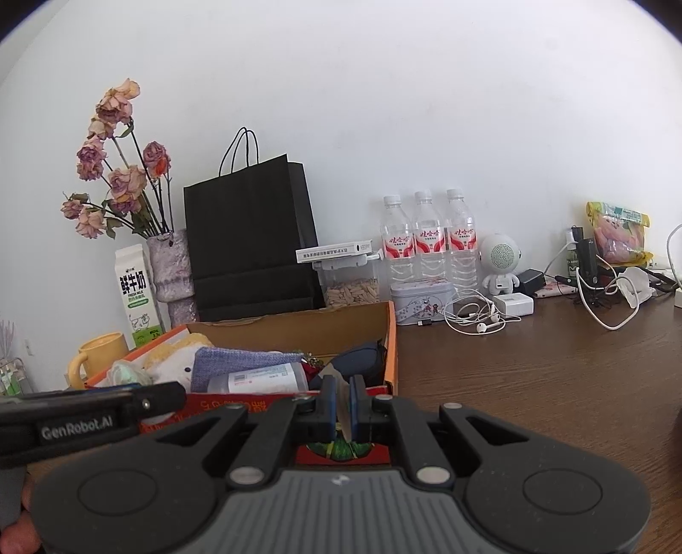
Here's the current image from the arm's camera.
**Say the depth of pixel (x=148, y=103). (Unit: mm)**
633 mm.

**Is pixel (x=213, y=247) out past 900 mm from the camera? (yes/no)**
No.

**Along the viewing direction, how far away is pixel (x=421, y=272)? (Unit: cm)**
59.1 cm.

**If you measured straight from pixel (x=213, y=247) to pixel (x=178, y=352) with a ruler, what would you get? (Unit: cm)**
32.4 cm.

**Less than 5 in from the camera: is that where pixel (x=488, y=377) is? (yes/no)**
No.

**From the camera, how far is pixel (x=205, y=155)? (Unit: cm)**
65.0 cm.

